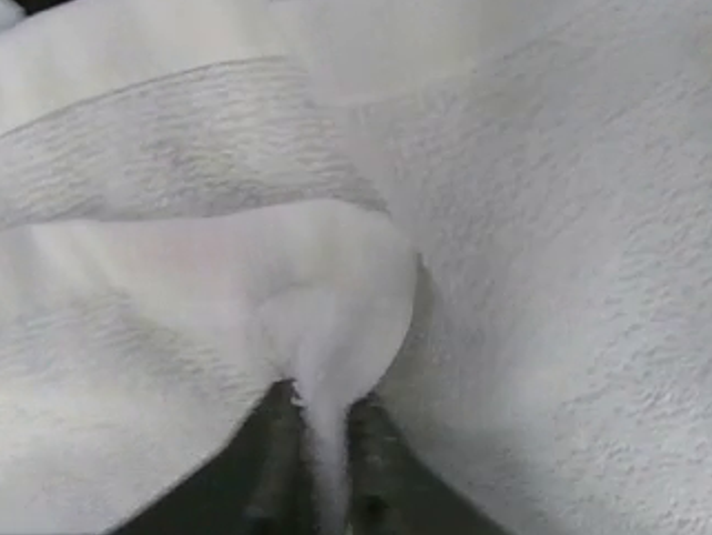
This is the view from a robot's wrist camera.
The white towel at (580, 251) is at a depth of 0.132 metres.
The spot at pixel (400, 405) is at a depth of 0.142 metres.
The spot at pixel (458, 365) is at a depth of 0.139 metres.
The spot at pixel (47, 167) is at a depth of 0.140 metres.
